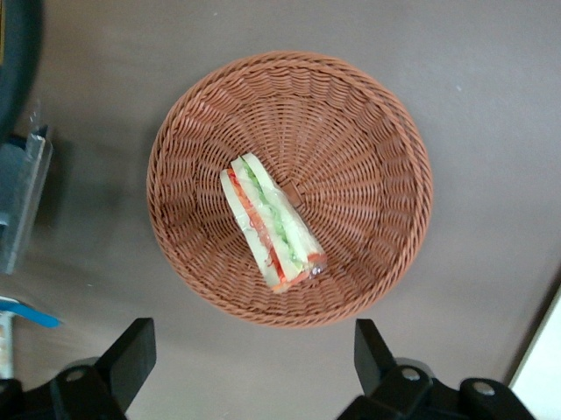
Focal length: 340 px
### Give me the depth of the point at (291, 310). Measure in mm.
It's roughly 396 millimeters from the lens.

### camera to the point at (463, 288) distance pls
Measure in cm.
That's 41.8 centimeters.

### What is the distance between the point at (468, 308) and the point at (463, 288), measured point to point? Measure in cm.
Close to 3.0 centimeters.

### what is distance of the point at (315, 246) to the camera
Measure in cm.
Maybe 33.2 centimeters.

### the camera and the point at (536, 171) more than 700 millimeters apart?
No.

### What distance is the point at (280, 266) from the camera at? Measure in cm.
Approximately 29.7 centimeters.

